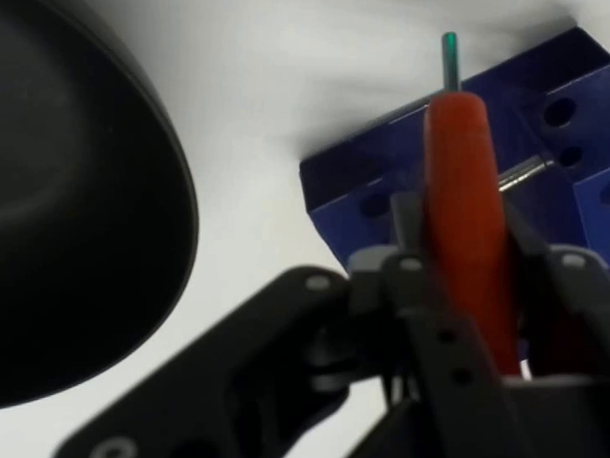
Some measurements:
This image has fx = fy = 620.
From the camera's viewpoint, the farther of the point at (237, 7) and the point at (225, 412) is the point at (237, 7).
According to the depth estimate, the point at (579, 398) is 90 millimeters from the camera.
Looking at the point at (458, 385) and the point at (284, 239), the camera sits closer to the point at (458, 385).
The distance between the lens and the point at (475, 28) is 230 millimeters.
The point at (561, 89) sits 216 millimeters from the camera.
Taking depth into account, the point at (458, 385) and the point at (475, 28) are 181 millimeters apart.
